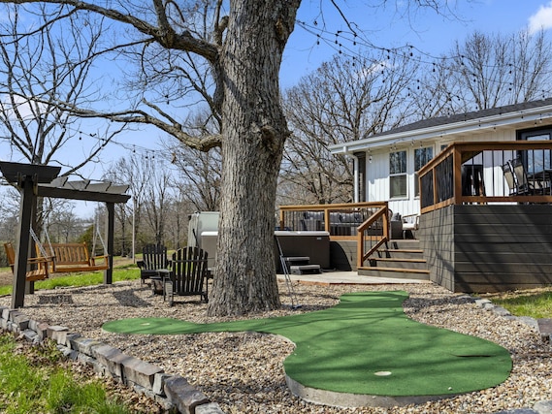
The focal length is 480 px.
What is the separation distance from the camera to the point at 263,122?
20.3 ft

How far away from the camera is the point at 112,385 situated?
399 centimetres

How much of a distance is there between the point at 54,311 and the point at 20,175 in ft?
7.14

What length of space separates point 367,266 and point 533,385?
7.61m

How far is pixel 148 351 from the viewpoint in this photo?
453 centimetres

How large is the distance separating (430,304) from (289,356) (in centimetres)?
313

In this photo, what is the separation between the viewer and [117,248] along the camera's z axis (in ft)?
86.0

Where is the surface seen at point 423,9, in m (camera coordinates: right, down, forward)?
(2.52, -3.38, 8.29)

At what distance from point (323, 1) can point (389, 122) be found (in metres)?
16.8

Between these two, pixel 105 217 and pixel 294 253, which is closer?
pixel 294 253

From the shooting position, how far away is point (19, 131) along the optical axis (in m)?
16.8

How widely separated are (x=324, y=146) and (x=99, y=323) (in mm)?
18326

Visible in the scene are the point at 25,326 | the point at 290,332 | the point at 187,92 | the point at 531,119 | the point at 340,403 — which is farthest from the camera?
the point at 187,92

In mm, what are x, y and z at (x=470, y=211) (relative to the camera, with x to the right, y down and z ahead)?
(2945, 74, 7377)

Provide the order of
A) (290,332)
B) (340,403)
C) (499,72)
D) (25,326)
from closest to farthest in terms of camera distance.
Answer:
(340,403) < (290,332) < (25,326) < (499,72)

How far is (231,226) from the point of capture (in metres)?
6.23

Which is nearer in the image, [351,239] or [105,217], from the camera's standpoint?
[351,239]

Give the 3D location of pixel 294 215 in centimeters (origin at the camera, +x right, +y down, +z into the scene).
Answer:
(53, 25, 1386)

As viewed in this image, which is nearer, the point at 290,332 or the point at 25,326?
the point at 290,332

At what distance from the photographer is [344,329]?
501 centimetres

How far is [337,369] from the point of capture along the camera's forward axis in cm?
358

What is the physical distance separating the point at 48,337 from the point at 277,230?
781 centimetres

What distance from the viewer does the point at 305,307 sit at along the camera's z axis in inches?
262
